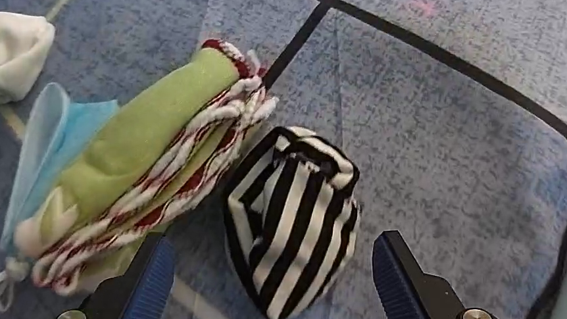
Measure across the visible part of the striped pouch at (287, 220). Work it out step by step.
Real size ~ 6.0 cm
Opposite edges: (236, 272), (349, 159)
Size in pixels = sqrt((349 - 236)**2 + (272 - 159)**2) = 160 px
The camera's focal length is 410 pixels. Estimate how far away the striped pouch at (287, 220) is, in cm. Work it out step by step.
Distance = focal length * real size / size in pixels = 410 * 6.0 / 160 = 15.4 cm
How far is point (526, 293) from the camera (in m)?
0.136
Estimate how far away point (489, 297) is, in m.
0.139
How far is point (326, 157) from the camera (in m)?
0.150
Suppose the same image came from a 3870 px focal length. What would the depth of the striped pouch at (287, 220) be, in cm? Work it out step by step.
Distance = focal length * real size / size in pixels = 3870 * 6.0 / 160 = 145.1 cm
